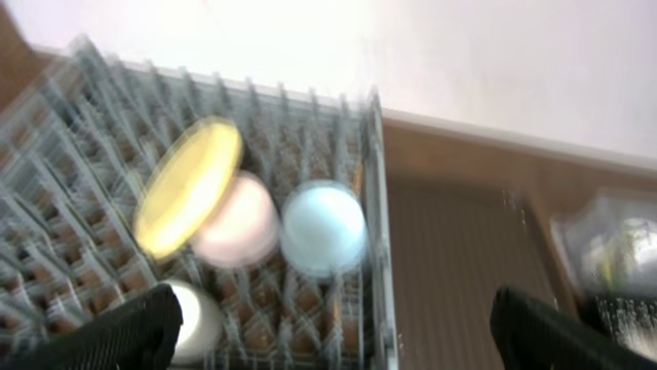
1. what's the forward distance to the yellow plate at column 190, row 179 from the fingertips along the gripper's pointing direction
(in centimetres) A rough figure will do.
Roughly 27 centimetres.
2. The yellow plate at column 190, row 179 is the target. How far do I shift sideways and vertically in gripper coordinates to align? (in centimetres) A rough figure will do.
Left: 16 centimetres; down: 9 centimetres.
